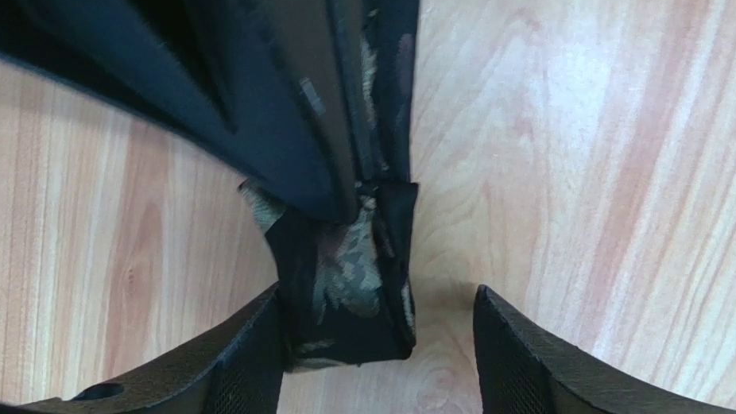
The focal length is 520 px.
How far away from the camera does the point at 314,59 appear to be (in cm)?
8.9

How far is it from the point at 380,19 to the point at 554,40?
1.89 inches

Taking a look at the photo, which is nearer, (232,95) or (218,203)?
(232,95)

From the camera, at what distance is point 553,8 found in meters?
0.141

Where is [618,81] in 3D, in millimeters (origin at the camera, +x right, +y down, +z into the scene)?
(69, -34, 141)

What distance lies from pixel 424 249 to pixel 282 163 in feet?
0.180

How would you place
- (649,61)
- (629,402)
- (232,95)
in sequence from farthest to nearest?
1. (649,61)
2. (232,95)
3. (629,402)

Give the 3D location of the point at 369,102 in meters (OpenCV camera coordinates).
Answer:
(0.001, -0.028, 0.143)

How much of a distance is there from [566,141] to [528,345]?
0.225ft

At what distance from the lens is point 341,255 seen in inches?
5.22

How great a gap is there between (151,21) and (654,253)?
0.450ft

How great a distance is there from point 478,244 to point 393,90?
0.050 meters

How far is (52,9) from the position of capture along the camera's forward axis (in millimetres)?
95

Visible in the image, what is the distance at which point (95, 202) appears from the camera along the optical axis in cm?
16.2

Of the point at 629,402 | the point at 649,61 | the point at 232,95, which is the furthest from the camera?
the point at 649,61

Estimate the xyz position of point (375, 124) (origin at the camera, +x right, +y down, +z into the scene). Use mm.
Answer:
(2, -22, 143)

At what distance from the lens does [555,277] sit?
0.148 metres

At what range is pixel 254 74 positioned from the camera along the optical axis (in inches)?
3.72

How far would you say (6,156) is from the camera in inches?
6.47

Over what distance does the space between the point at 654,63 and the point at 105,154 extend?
0.161 meters

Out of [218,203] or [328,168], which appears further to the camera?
[218,203]

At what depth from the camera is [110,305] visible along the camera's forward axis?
0.541ft

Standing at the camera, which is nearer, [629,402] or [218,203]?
[629,402]
